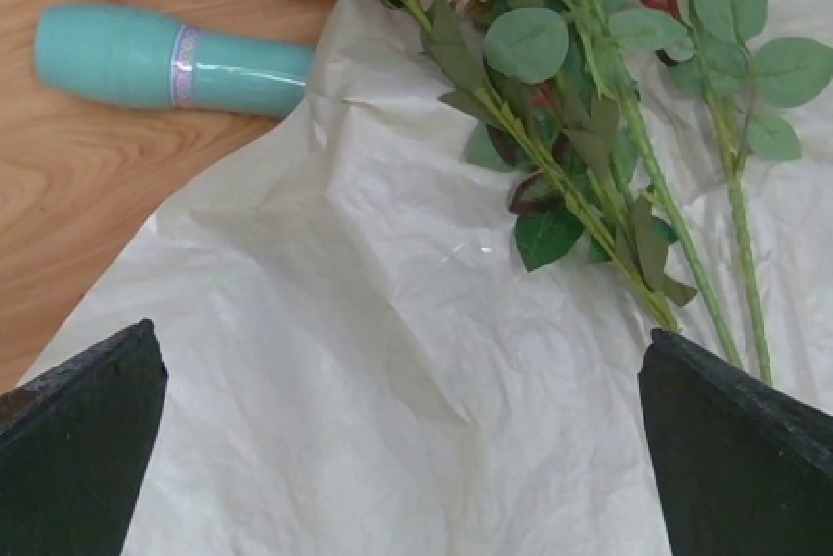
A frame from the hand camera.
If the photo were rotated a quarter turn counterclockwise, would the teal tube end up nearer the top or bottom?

bottom

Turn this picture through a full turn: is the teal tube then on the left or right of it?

left

